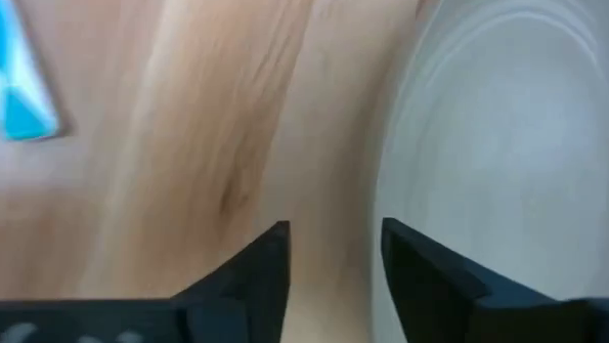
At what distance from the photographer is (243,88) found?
0.11m

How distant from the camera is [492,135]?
15.3 centimetres

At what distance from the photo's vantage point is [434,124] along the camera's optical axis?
14.1 centimetres

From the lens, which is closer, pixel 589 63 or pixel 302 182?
pixel 302 182

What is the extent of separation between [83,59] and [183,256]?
0.06 m

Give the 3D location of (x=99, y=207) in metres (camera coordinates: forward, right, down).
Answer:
(0.094, -0.059, 0.010)

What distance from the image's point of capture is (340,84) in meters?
0.12

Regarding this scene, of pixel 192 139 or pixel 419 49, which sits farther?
pixel 419 49

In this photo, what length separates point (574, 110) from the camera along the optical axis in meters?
0.17

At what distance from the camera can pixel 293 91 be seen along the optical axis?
0.382 ft

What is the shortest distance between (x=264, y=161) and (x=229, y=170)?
0.01 metres

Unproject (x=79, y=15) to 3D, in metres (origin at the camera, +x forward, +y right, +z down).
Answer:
(0.088, -0.060, -0.042)

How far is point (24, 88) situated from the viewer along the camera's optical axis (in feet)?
0.26

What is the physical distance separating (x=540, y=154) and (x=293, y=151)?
130 mm

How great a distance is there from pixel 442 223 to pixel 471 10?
0.09 metres

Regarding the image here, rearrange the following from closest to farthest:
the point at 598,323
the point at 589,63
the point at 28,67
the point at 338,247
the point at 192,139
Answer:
the point at 598,323
the point at 28,67
the point at 192,139
the point at 338,247
the point at 589,63

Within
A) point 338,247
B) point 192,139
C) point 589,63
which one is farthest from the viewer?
point 589,63

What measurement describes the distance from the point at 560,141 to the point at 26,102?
0.22 m

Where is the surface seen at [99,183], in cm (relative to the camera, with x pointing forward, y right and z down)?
(9.4, -5.8, 0.4)

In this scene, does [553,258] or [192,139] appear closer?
[192,139]

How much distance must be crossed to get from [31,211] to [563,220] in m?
0.23

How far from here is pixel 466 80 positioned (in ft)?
0.48

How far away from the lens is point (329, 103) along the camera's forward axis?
0.12 metres
